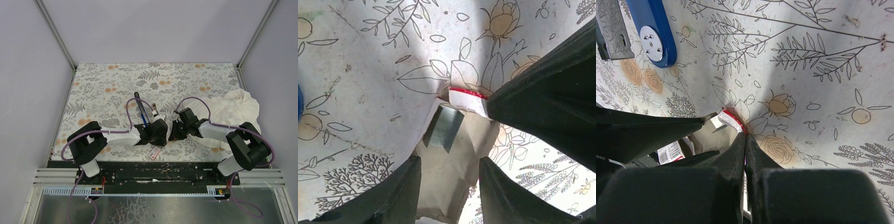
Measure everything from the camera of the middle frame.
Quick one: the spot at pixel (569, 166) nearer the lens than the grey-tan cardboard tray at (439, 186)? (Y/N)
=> N
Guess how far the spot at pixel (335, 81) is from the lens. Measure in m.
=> 0.127 m
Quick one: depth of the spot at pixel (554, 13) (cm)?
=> 15.1 cm
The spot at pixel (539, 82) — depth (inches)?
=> 4.4 in
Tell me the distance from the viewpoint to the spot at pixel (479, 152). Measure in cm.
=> 16.0 cm
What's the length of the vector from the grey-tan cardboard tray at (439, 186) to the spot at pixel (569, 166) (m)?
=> 0.091 m
